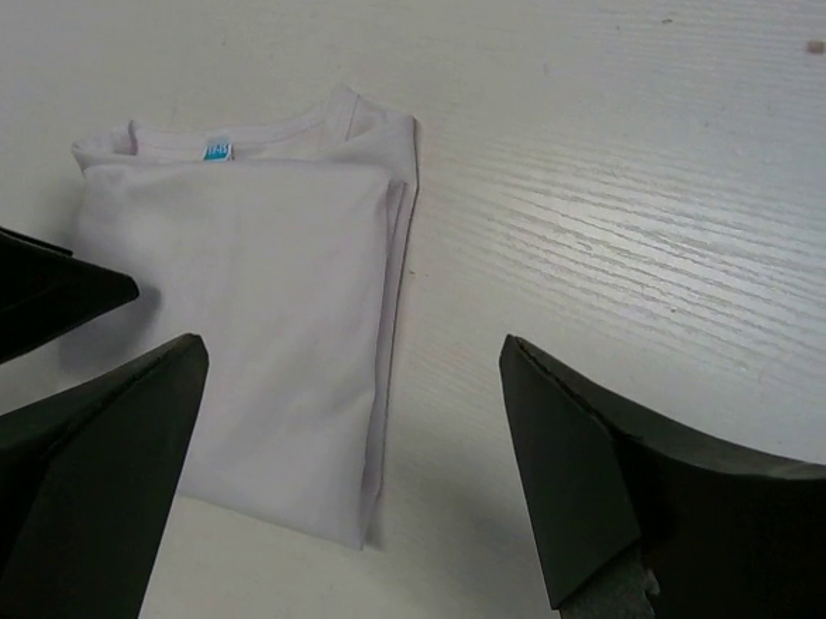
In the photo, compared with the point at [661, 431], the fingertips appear higher.
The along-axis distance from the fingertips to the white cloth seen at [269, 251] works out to 5.4 inches.
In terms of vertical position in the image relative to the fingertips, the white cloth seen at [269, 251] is further up.
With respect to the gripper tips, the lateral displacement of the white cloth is 2.2 inches to the left.
